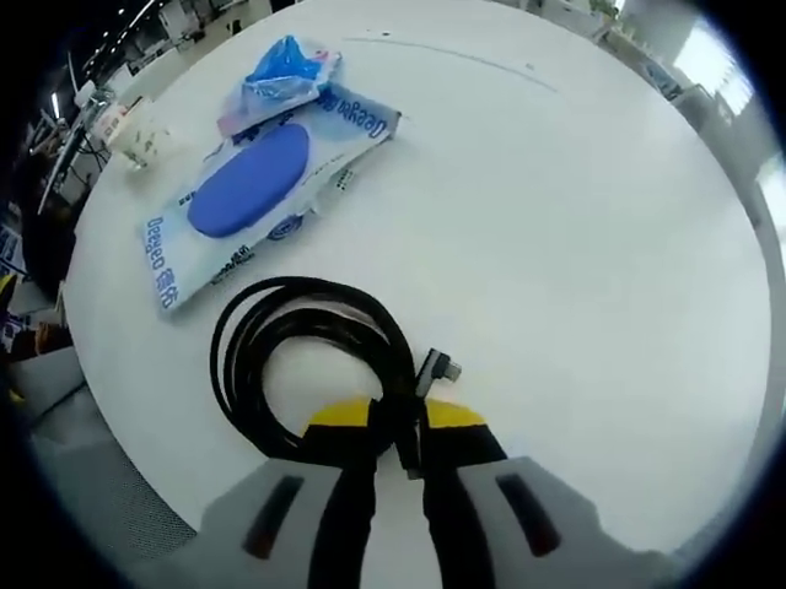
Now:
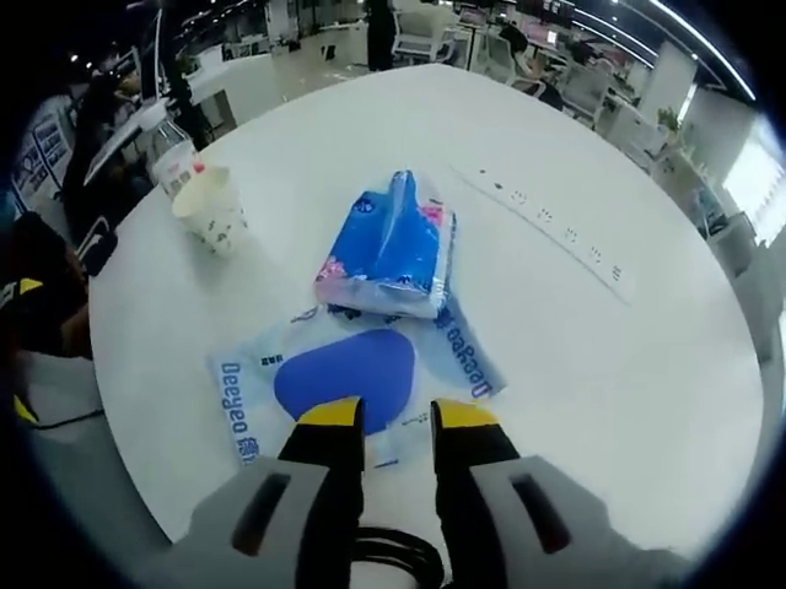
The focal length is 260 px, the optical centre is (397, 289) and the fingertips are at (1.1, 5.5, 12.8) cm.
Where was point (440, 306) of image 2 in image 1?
[320, 85]
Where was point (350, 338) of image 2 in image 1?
[250, 146]
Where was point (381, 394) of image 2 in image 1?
[279, 173]
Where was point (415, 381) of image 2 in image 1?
[310, 148]
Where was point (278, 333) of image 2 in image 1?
[193, 176]
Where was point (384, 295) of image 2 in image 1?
[269, 96]
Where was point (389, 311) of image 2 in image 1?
[278, 110]
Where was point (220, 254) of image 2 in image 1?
[150, 165]
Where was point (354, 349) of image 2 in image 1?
[254, 152]
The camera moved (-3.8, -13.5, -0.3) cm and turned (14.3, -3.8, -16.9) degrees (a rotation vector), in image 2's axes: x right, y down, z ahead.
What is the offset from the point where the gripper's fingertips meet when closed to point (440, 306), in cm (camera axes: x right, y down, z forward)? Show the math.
Same point in image 1: (320, 85)
Lens distortion: too large to triangulate
Estimated depth ≈ 19.3 cm
Right of the camera = (x − centre x) × depth ÷ focal length = (440 − 397) × 19.3 ÷ 260 = 3.2 cm
Down from the camera = (y − centre y) × depth ÷ focal length = (306 − 289) × 19.3 ÷ 260 = 1.3 cm
Offset = (right, down, depth) − fingertips = (3.2, 1.3, 19.3) − (1.1, 5.5, 12.8) = (2.1, -4.2, 6.5) cm
If I closed now, would that point be between the fingertips? no
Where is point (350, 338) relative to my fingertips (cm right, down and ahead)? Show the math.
Same point in image 1: (250, 146)
Lens distortion: too large to triangulate
Estimated depth ≈ 19.3 cm
Right of the camera = (x − centre x) × depth ÷ focal length = (350 − 397) × 19.3 ÷ 260 = -3.5 cm
Down from the camera = (y − centre y) × depth ÷ focal length = (338 − 289) × 19.3 ÷ 260 = 3.6 cm
Offset = (right, down, depth) − fingertips = (-3.5, 3.6, 19.3) − (1.1, 5.5, 12.8) = (-4.6, -1.9, 6.5) cm
If I closed now, would that point be between the fingertips? no
